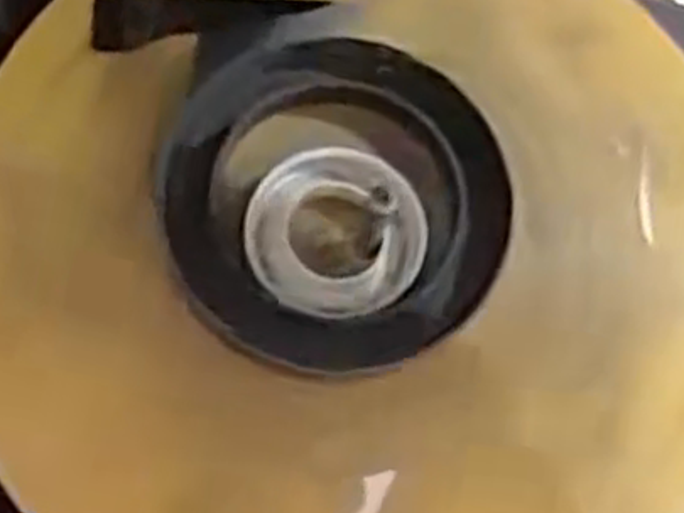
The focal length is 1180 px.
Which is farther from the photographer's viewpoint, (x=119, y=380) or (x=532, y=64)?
(x=532, y=64)

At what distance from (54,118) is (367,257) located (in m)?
0.140

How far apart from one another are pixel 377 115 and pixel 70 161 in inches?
5.05

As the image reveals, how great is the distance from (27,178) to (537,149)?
8.36 inches

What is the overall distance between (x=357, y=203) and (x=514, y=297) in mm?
76

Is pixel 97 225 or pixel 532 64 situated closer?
pixel 97 225

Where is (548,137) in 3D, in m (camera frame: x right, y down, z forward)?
(0.088, -0.051, 0.507)

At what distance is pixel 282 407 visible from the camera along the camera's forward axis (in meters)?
0.464

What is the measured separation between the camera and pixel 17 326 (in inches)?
17.71

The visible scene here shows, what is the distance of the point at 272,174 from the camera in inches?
18.87

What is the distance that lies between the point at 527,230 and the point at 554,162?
3.4 centimetres

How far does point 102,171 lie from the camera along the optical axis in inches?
18.73

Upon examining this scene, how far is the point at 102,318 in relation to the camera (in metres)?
0.458

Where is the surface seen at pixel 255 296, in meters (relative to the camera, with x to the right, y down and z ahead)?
(-0.034, 0.016, 0.465)

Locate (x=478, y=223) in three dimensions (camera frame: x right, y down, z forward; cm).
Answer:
(5.5, -1.3, 48.2)

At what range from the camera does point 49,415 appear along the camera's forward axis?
446 mm

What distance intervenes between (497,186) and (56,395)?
19.5 cm

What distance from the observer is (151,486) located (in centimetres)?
44.7

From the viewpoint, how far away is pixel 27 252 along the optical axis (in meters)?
0.458

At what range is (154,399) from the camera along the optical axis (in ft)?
1.495
